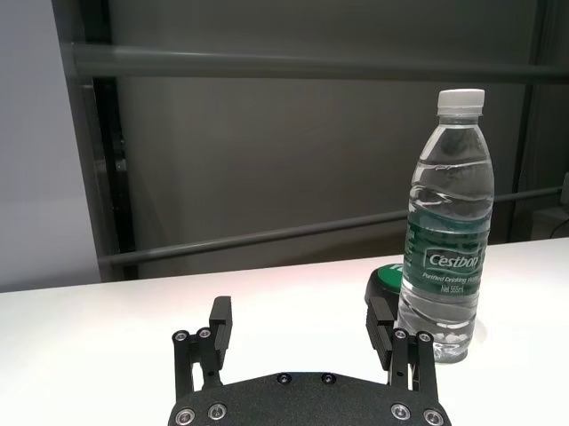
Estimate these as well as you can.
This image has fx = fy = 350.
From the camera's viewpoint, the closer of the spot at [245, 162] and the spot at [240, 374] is the spot at [240, 374].
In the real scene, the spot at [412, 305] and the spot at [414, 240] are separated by 6.0 centimeters, point to point.
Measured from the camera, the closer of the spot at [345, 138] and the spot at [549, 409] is the spot at [549, 409].
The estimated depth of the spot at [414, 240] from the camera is 28.7 centimeters.
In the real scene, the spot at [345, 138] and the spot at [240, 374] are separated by 77.5 centimeters, point to point.
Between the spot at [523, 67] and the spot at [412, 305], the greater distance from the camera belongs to the spot at [523, 67].
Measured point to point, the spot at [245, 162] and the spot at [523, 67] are 75.3 centimeters apart.
